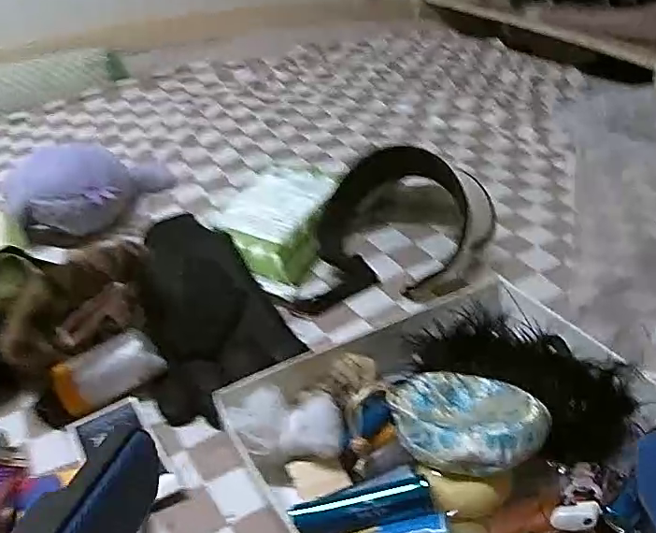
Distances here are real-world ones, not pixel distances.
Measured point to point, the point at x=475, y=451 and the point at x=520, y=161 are 23.9 in apart.
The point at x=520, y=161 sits 31.8 in from the camera.
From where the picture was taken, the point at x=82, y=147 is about 24.1 in away.
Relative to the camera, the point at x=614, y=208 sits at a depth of 15.8 in.
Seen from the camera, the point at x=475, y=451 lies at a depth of 11.7 in.
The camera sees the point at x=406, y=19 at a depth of 60.5 in.
